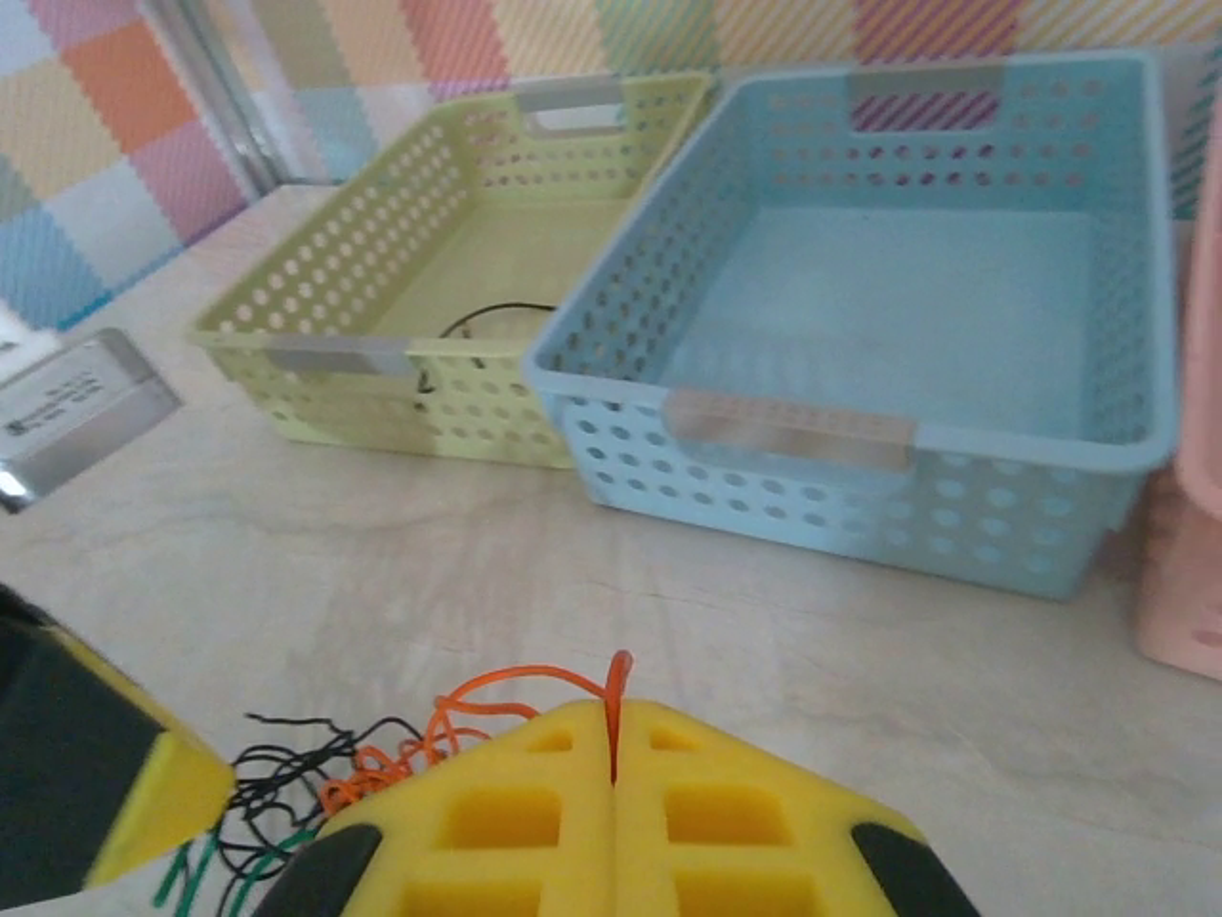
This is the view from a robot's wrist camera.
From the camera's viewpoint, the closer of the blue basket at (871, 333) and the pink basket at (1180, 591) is the pink basket.
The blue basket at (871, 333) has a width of 21.2 cm.
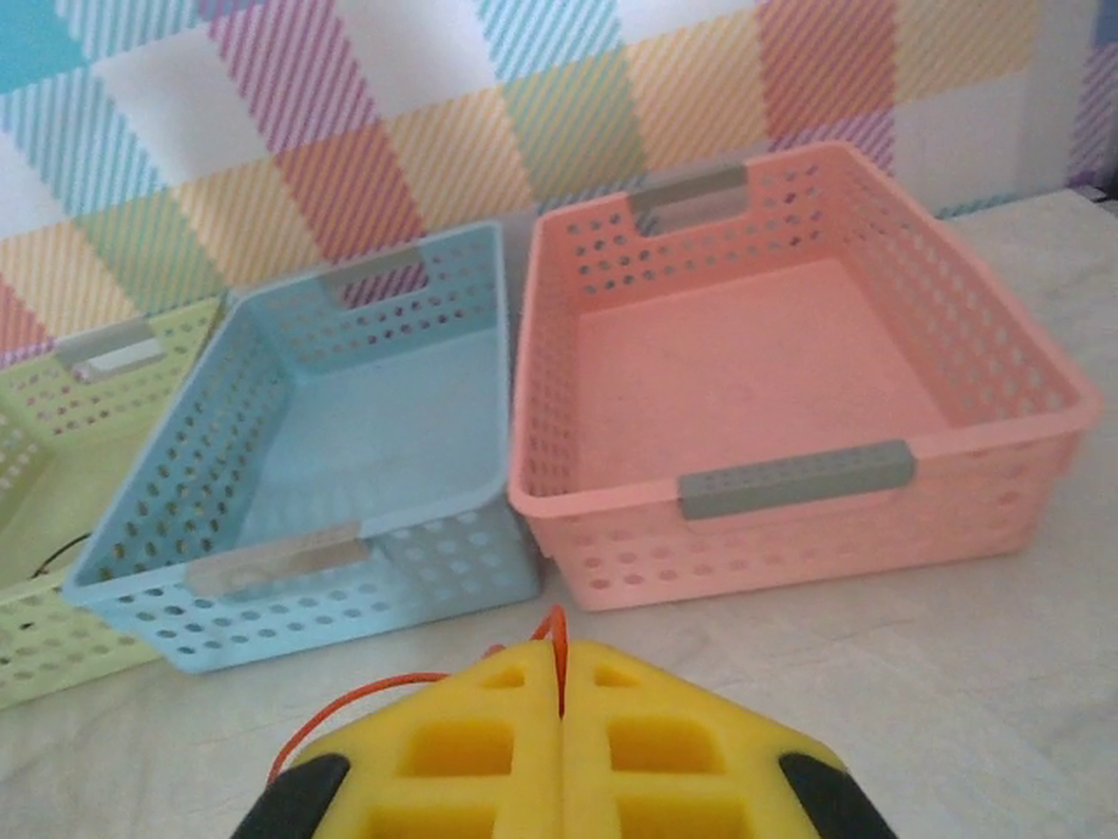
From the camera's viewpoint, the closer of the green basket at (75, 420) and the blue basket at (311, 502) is the blue basket.
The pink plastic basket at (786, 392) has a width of 21.1 cm.
